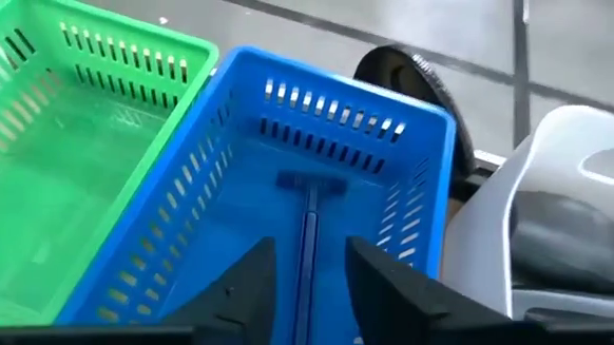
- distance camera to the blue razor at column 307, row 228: 18 cm.
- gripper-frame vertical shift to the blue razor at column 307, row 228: Down: 3 cm.
